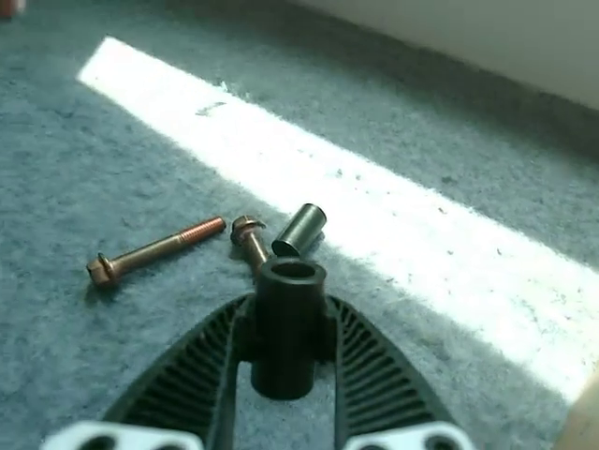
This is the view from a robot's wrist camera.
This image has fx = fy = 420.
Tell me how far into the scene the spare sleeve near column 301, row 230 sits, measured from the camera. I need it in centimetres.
23.2 cm
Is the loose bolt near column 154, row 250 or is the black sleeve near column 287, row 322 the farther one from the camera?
the loose bolt
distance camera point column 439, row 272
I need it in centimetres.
23.9 cm
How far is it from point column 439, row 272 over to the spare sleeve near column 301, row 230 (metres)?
0.081 m
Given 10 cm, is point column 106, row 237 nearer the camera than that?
no
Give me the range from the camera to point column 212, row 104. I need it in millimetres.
333 mm
